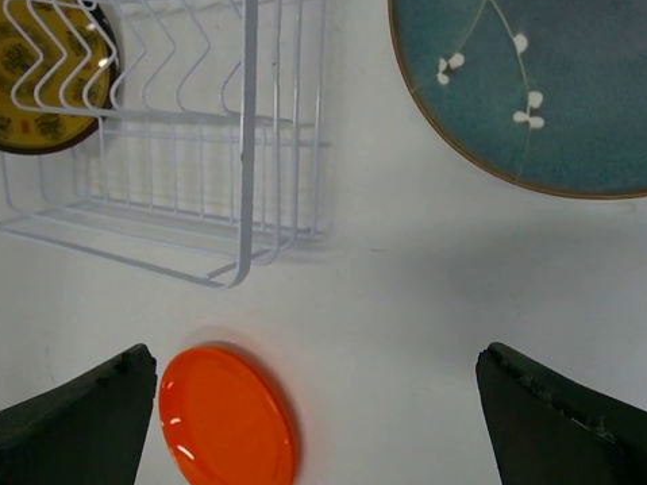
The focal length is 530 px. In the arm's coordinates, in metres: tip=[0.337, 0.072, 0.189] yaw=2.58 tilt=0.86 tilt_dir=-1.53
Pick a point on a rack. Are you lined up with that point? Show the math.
Rack: pixel (193, 187)
Spot straight below the gripper: (504, 263)
Gap right in the picture ≈ -0.249 m
Gap up in the picture ≈ 0.047 m
Picture right, in the arm's axes = (cos(yaw), sin(yaw)) = (cos(2.58), sin(2.58)) = (-0.846, 0.533)
Picture up, in the arm's axes = (-sin(yaw), cos(yaw)) = (-0.533, -0.846)
Move = gap right × picture right + gap up × picture up = -0.249 × (-0.846, 0.533) + 0.047 × (-0.533, -0.846) = (0.186, -0.172) m
New position = tip + move = (0.337, 0.072) + (0.186, -0.172) = (0.523, -0.100) m
Distance to move = √(0.186² + (-0.172)²) = 0.253 m
Lined up (within 0.02 m)? 0.253 ≥ 0.02, so no
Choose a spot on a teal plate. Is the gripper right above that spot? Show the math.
Teal plate: pixel (599, 87)
Spot straight below the gripper: (504, 263)
Gap right in the picture ≈ 0.048 m
Gap up in the picture ≈ 0.091 m
Picture right, in the arm's axes = (cos(yaw), sin(yaw)) = (cos(2.58), sin(2.58)) = (-0.846, 0.533)
Picture up, in the arm's axes = (-sin(yaw), cos(yaw)) = (-0.533, -0.846)
Move = gap right × picture right + gap up × picture up = 0.048 × (-0.846, 0.533) + 0.091 × (-0.533, -0.846) = (-0.089, -0.051) m
New position = tip + move = (0.337, 0.072) + (-0.089, -0.051) = (0.248, 0.021) m
Distance to move = √((-0.089)² + (-0.051)²) = 0.103 m
Lined up (within 0.02 m)? 0.103 ≥ 0.02, so no
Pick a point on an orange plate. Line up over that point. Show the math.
Orange plate: pixel (226, 420)
Spot straight below the gripper: (504, 263)
Gap right in the picture ≈ -0.225 m
Gap up in the picture ≈ -0.152 m
Picture right, in the arm's axes = (cos(yaw), sin(yaw)) = (cos(2.58), sin(2.58)) = (-0.846, 0.533)
Picture up, in the arm's axes = (-sin(yaw), cos(yaw)) = (-0.533, -0.846)
Move = gap right × picture right + gap up × picture up = -0.225 × (-0.846, 0.533) + (-0.152) × (-0.533, -0.846) = (0.271, 0.009) m
New position = tip + move = (0.337, 0.072) + (0.271, 0.009) = (0.608, 0.081) m
Distance to move = √(0.271² + 0.009²) = 0.271 m
Lined up before the move (within 0.02 m)? 0.271 ≥ 0.02, so no
